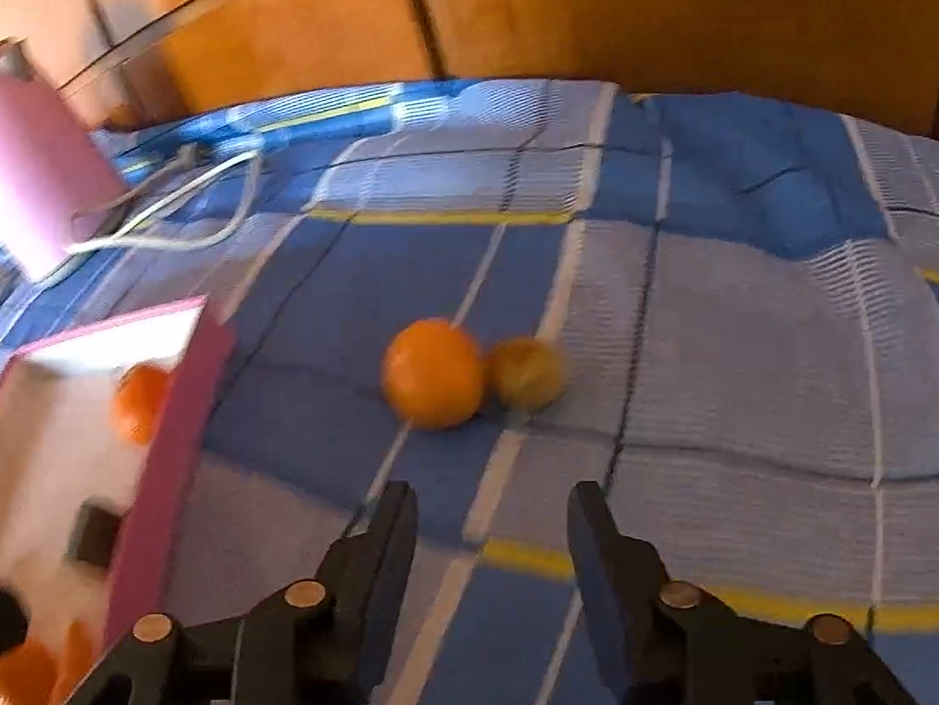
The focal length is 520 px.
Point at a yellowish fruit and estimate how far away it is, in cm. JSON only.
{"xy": [526, 373], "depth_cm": 17.2}
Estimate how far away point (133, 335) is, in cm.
23.0
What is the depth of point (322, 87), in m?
0.393
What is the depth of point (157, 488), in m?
0.166
